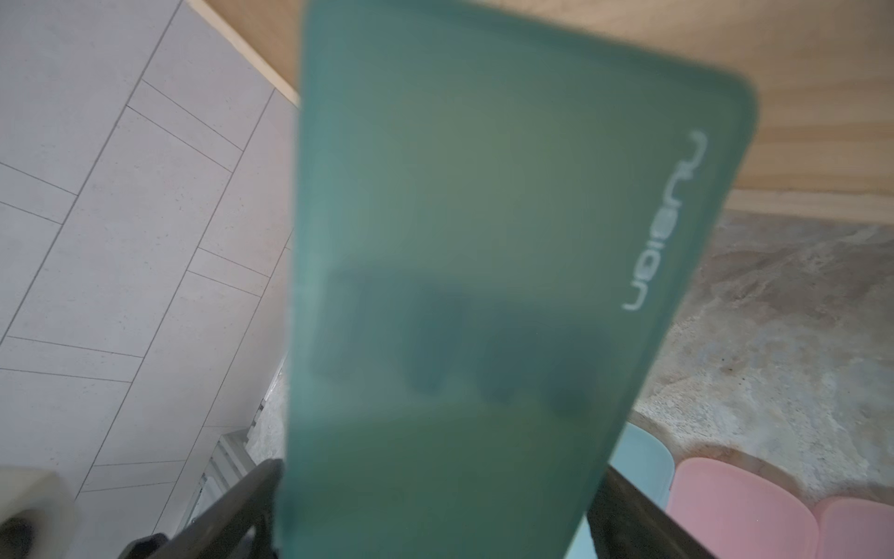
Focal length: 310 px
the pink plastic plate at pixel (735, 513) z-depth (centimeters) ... 22.9
